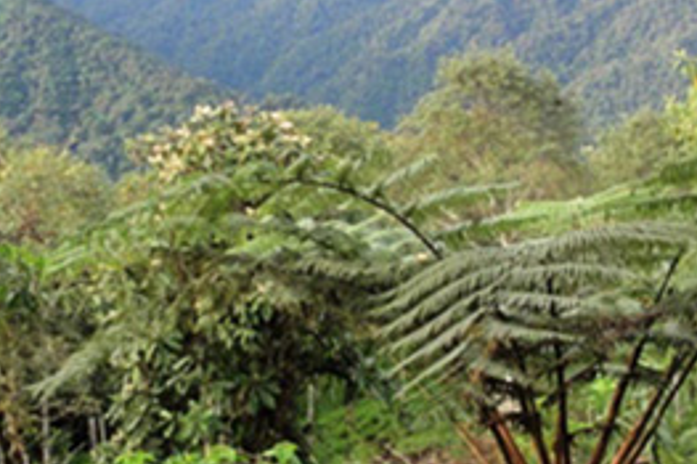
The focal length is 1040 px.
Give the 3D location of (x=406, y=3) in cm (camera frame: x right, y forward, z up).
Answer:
(359, 6480, 1423)

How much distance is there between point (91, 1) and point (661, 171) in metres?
78.1

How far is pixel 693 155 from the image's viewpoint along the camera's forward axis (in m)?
2.49

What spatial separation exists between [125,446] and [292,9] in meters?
66.8

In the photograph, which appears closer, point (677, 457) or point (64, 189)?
point (677, 457)

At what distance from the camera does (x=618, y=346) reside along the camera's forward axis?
2.36m

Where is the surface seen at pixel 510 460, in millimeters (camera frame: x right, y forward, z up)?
(354, 2385, -502)

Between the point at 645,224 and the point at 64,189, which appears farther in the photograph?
the point at 64,189

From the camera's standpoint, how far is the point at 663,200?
2583 millimetres

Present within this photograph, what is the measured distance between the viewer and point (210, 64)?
66759 mm

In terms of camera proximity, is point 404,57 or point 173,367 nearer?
point 173,367

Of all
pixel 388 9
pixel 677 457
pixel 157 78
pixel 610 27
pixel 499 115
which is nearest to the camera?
pixel 677 457

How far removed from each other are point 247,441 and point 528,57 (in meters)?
48.8

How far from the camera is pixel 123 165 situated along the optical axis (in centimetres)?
3231

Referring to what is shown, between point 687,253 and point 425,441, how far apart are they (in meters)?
5.06

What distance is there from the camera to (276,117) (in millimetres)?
6488

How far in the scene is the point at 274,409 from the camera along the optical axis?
18.0ft

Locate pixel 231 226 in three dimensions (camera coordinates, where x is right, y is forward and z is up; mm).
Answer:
(-299, 2645, 14)

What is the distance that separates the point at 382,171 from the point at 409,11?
2415 inches

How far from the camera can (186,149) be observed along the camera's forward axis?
6412mm

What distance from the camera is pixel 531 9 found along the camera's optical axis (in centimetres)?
5671

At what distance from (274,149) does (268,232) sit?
3162mm

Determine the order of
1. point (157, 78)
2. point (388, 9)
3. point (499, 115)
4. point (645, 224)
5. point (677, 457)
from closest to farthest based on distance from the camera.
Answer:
point (645, 224) → point (677, 457) → point (499, 115) → point (157, 78) → point (388, 9)
